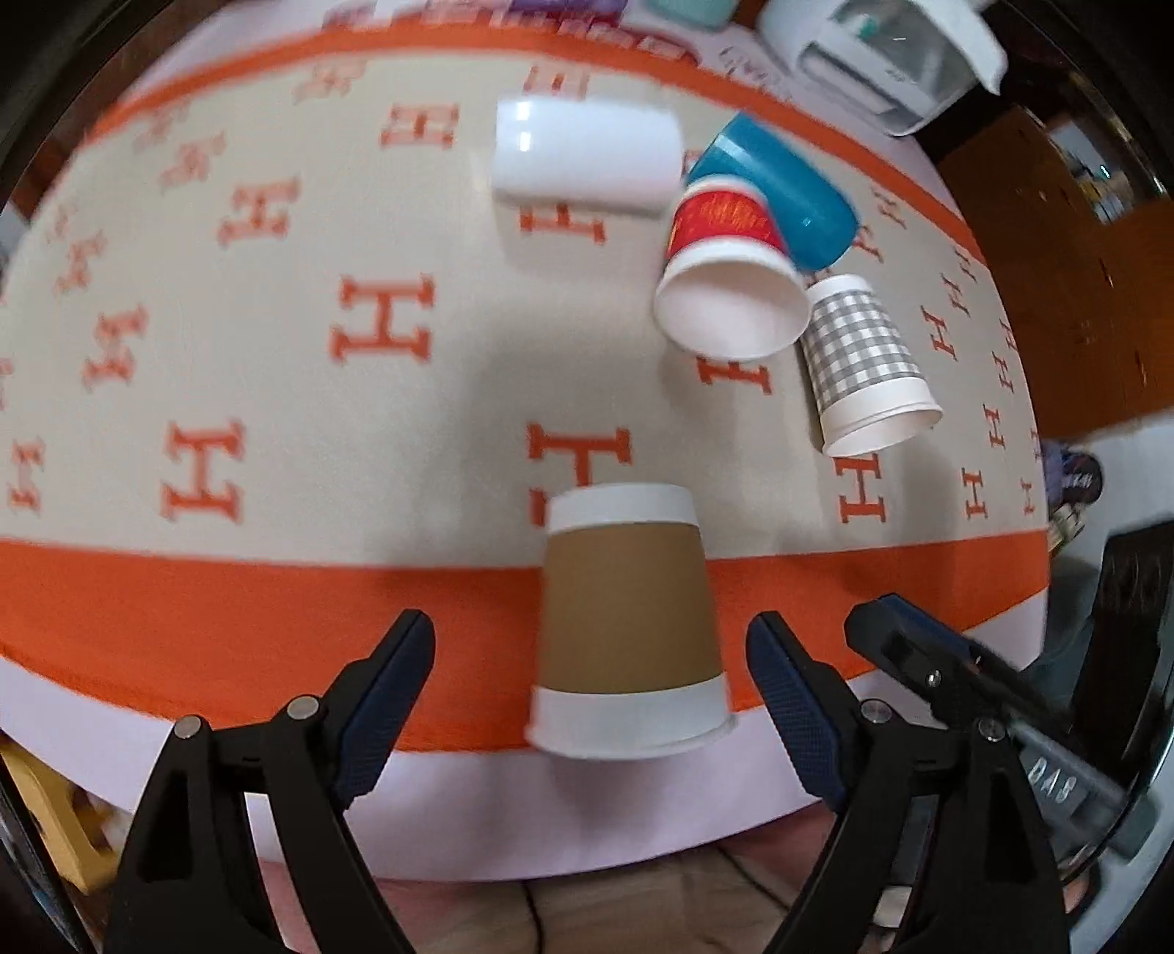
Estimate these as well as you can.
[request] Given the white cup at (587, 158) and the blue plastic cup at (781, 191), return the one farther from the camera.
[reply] blue plastic cup
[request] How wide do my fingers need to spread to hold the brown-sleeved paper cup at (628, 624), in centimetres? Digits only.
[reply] 5.7
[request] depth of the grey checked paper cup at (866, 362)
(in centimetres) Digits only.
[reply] 17.9
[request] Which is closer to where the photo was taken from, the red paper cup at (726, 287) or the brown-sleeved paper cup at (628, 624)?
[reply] brown-sleeved paper cup
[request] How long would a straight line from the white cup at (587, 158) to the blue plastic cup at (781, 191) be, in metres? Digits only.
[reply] 0.117
